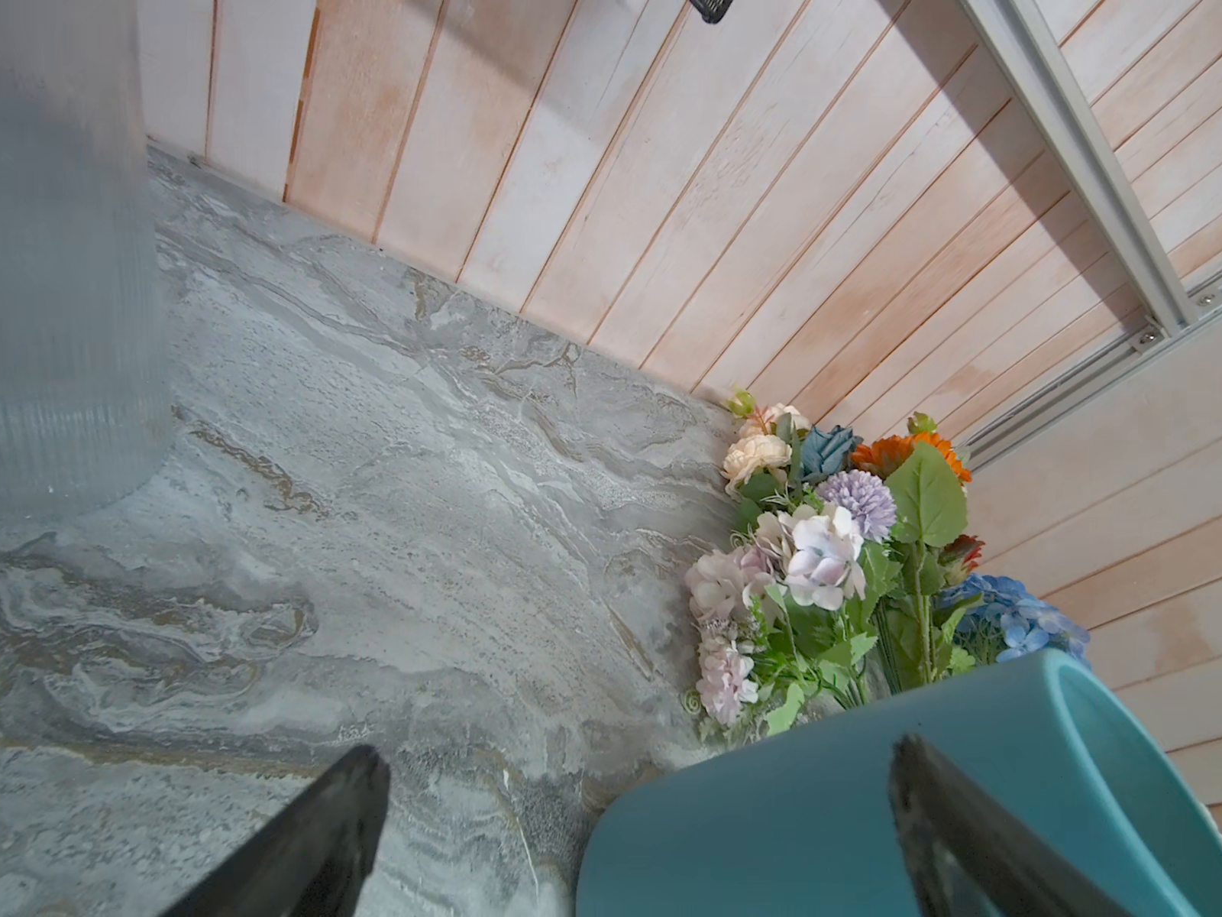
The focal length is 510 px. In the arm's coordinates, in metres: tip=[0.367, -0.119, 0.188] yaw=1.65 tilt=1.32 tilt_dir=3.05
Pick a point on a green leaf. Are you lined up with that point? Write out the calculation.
Green leaf: at (926, 491)
Going straight down, the gripper lands at: (376, 915)
Error right in the picture ≈ 0.344 m
Error up in the picture ≈ 0.282 m
Picture right, in the arm's axes = (cos(yaw), sin(yaw)) = (cos(1.65), sin(1.65)) = (-0.079, 0.997)
Picture up, in the arm's axes = (-sin(yaw), cos(yaw)) = (-0.997, -0.079)
Move = error right × picture right + error up × picture up = 0.344 × (-0.079, 0.997) + 0.282 × (-0.997, -0.079) = (-0.308, 0.321) m
Goal = tip + move = (0.367, -0.119) + (-0.308, 0.321) = (0.059, 0.202) m
Distance to move = √((-0.308)² + 0.321²) = 0.445 m
Lined up (within 0.02 m)? 0.445 ≥ 0.02, so no
